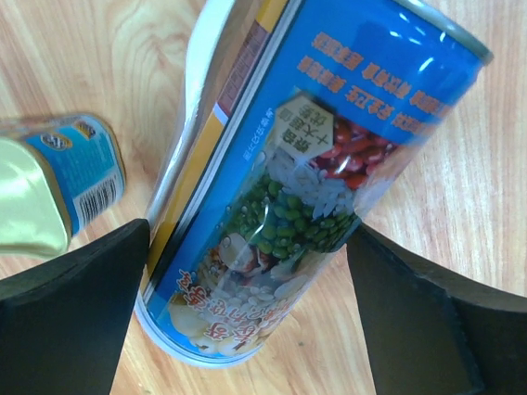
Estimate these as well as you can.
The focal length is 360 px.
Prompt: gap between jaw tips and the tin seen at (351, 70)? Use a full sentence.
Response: The distance from the fingertips to the tin seen at (351, 70) is 0.086 m.

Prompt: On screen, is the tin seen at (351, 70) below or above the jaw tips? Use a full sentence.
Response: In the image, the tin seen at (351, 70) is above the jaw tips.

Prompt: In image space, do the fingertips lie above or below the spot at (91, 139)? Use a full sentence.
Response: The fingertips appear below the spot at (91, 139) in the image.

